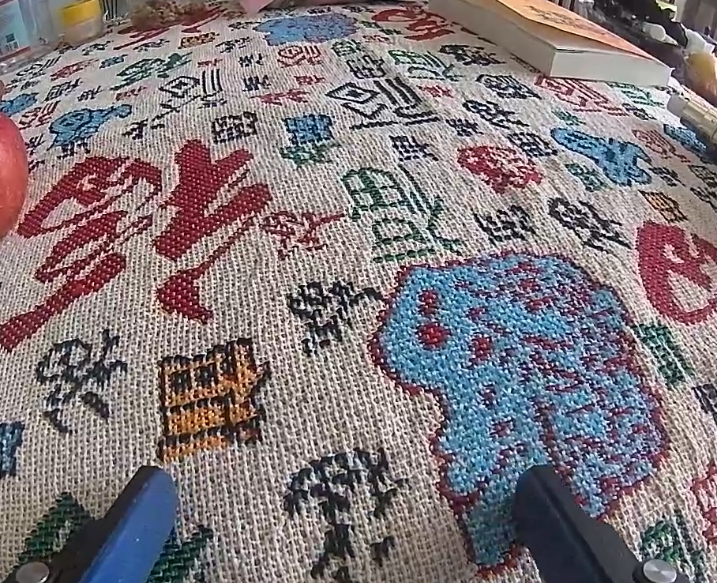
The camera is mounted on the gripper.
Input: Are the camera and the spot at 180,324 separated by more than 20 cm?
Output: No
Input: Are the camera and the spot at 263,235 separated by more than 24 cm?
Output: No
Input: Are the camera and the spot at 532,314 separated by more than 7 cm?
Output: Yes
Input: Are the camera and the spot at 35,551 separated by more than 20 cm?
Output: No
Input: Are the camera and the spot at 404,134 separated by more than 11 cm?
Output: Yes
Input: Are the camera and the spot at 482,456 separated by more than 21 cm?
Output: No
